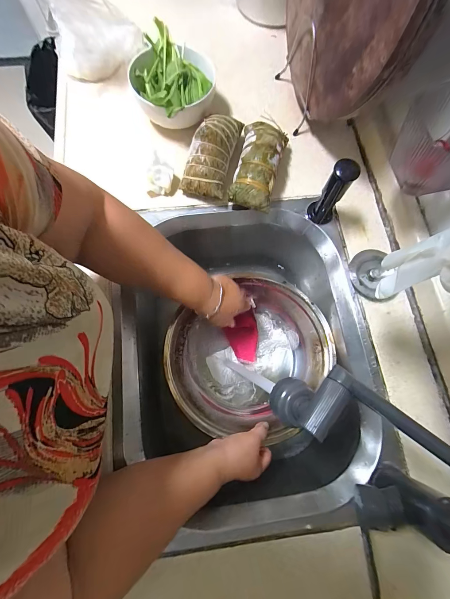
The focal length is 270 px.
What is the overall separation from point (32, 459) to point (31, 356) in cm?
6.9

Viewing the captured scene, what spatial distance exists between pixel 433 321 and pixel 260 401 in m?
0.33

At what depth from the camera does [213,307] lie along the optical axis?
1.388ft

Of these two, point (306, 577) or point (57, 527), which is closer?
point (57, 527)

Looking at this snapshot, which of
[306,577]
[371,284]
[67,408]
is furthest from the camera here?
[371,284]

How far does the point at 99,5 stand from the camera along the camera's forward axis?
0.50 meters

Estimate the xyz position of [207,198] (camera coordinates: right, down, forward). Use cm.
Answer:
(-3.2, -18.1, 48.0)

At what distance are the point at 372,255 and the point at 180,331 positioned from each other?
37.1 cm

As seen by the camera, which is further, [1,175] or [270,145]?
[270,145]

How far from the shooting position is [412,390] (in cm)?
40.8

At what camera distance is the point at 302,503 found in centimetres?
37.4

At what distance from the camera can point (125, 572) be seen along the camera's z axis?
0.26 meters

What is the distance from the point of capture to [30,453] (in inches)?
7.10

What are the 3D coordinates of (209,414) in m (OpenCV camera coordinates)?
(-0.027, 0.202, 0.469)

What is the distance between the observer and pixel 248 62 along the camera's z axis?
62.0 cm

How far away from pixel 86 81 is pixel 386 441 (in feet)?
2.90

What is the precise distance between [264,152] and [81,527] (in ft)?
1.81

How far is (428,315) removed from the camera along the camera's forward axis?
0.43 metres

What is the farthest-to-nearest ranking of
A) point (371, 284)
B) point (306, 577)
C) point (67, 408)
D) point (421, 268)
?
point (371, 284) > point (306, 577) > point (421, 268) > point (67, 408)

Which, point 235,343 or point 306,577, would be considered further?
point 235,343

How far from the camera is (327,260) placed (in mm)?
480

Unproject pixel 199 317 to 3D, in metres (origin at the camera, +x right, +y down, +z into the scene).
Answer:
(-0.053, 0.038, 0.563)

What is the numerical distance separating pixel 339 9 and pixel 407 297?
0.45 m
